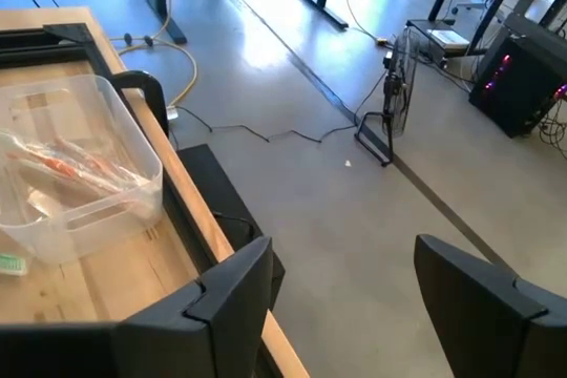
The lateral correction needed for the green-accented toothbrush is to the left.
